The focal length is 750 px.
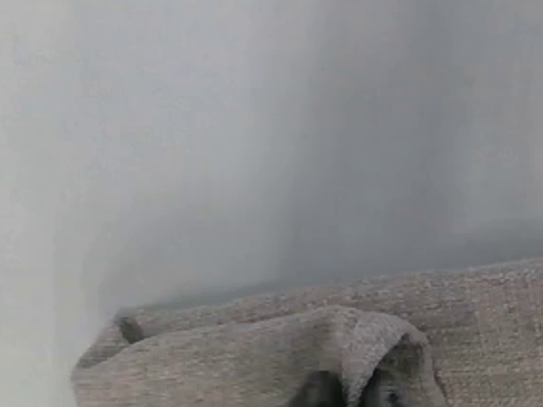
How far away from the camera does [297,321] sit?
0.491ft

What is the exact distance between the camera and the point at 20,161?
0.584 ft

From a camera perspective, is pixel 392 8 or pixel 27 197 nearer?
pixel 392 8

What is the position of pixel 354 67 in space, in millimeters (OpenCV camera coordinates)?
(17, -28, 155)

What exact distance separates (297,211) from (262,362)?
33mm

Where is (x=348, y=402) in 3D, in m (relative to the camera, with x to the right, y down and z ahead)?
(0.014, 0.037, 0.136)

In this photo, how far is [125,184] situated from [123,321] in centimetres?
3.1

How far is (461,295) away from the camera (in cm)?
14.9

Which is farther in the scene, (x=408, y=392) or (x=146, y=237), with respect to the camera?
(x=146, y=237)

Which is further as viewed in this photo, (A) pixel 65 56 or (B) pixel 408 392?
(A) pixel 65 56

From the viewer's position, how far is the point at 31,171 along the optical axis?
0.582 feet

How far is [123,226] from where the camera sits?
0.174m

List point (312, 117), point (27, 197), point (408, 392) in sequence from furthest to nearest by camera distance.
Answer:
point (27, 197) > point (312, 117) > point (408, 392)

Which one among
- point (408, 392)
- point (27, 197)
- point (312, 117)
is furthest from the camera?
point (27, 197)

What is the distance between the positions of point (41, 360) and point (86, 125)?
59 millimetres

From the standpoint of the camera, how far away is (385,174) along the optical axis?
0.156m

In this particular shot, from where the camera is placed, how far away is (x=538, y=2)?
14.4 cm

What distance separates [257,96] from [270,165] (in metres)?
0.014

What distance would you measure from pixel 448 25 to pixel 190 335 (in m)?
0.082

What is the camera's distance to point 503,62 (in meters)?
0.147

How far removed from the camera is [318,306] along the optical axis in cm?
15.4

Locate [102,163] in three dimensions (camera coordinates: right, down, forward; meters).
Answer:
(-0.037, -0.009, 0.173)
